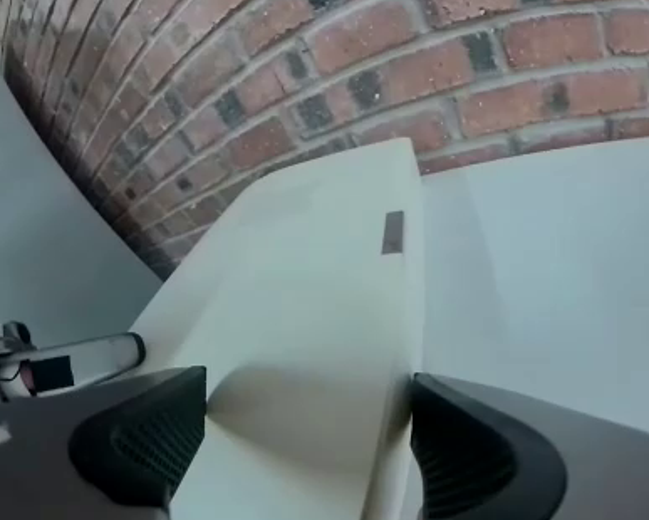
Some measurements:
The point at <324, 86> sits 0.25 m from the camera.
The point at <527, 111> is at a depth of 0.20 m.
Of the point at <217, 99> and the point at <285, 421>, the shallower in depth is the point at <285, 421>.
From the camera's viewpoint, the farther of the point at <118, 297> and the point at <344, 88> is the point at <118, 297>.
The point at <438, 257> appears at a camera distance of 0.20 m.
